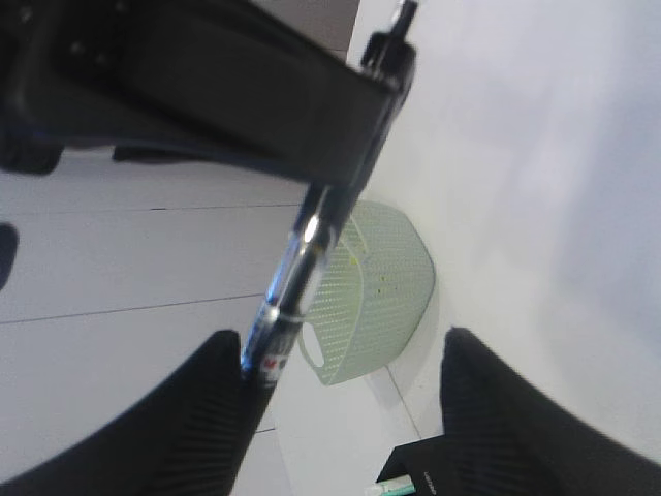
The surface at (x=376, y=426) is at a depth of 69.0 cm.
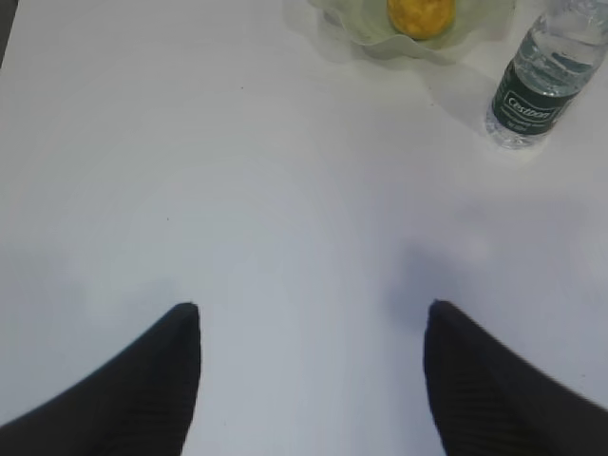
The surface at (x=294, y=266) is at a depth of 40.2 cm.
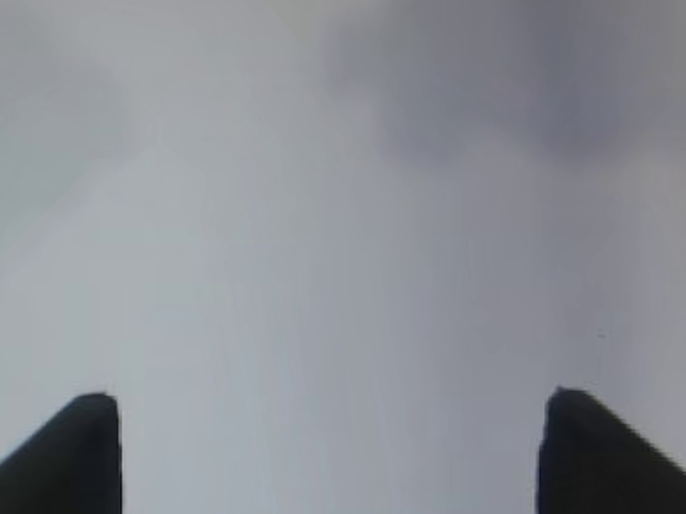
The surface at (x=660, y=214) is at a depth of 28.9 cm.
